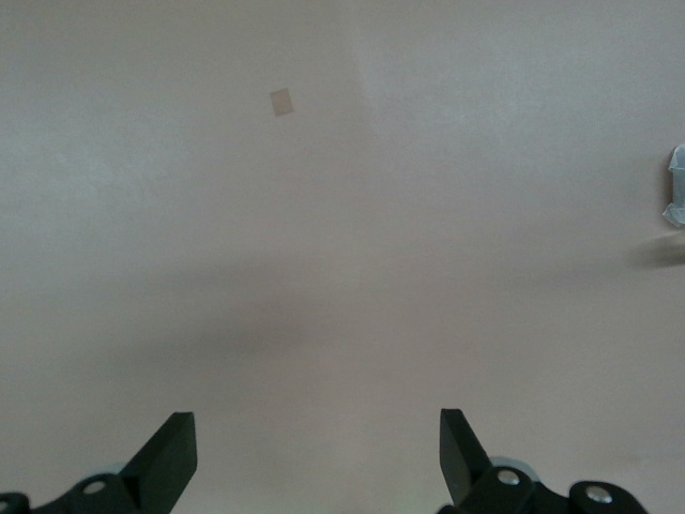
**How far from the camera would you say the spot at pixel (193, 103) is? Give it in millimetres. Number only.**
513

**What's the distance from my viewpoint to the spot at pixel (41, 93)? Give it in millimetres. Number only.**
512

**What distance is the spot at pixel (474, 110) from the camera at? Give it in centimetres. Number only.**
51.0

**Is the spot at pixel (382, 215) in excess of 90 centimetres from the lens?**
No.

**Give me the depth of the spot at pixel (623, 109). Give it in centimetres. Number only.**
50.7

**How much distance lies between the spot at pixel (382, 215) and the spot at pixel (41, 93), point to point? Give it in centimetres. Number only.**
45.3

